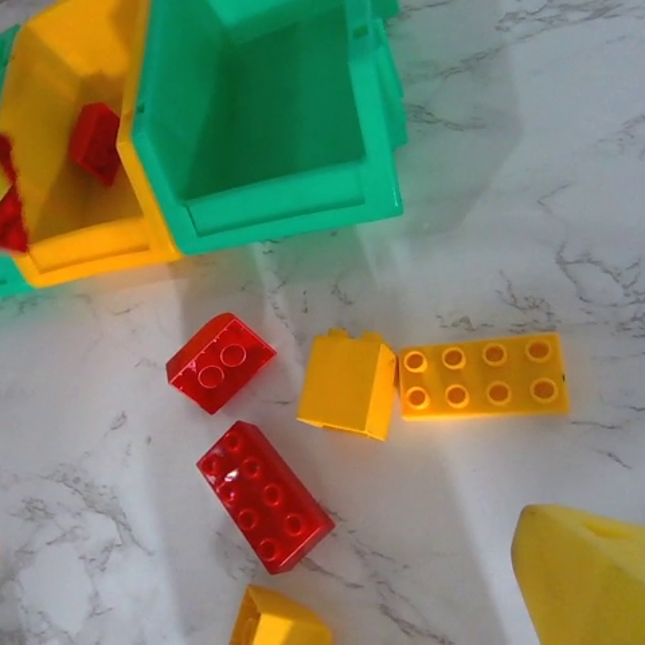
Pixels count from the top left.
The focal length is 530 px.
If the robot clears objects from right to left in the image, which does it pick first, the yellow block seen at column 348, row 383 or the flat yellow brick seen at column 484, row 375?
the flat yellow brick
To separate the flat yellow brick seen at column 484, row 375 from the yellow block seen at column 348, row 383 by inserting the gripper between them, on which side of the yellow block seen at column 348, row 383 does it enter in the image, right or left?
right
